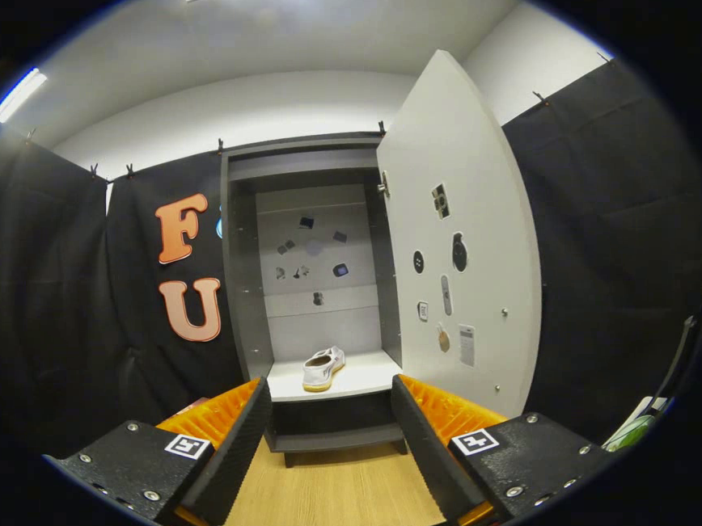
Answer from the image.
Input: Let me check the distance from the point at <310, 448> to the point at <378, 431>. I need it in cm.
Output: 18.4 centimeters
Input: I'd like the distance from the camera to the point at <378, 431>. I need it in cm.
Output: 55.2 centimeters
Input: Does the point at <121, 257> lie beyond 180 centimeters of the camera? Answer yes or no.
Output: No
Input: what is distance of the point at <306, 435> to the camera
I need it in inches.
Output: 21.3 inches
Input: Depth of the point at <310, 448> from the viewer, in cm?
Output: 47.8 centimeters
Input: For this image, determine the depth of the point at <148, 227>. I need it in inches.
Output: 35.5 inches
